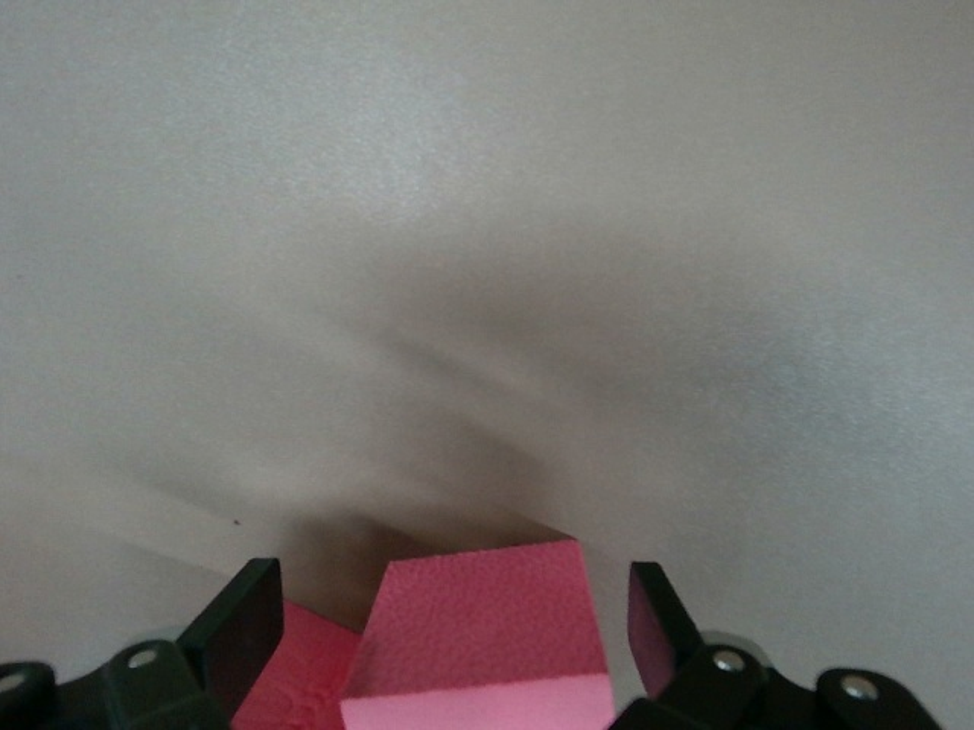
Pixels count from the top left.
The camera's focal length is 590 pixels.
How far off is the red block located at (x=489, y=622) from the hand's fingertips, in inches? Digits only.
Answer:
0.7
